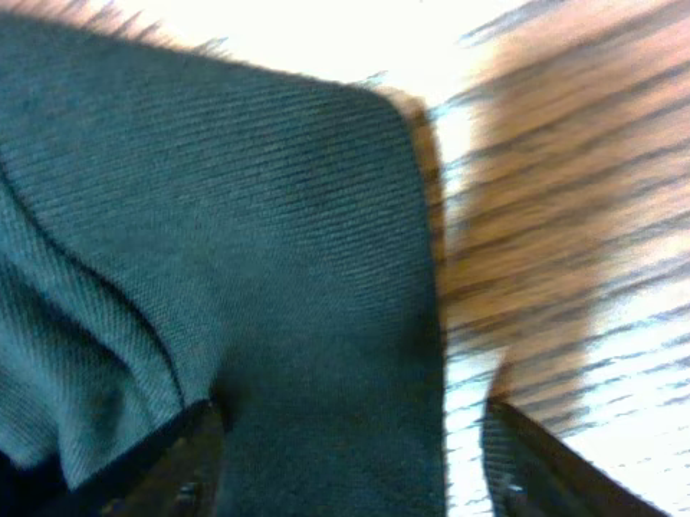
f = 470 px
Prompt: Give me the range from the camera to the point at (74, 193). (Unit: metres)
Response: ~0.077 m

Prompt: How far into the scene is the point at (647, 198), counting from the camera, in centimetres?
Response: ~7.5 cm

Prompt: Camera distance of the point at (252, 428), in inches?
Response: ~3.8 in

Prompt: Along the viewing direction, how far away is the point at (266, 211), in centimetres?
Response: ~7.5 cm

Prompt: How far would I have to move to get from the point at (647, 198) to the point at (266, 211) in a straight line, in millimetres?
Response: ~62 mm

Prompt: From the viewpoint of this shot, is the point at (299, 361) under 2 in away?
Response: no

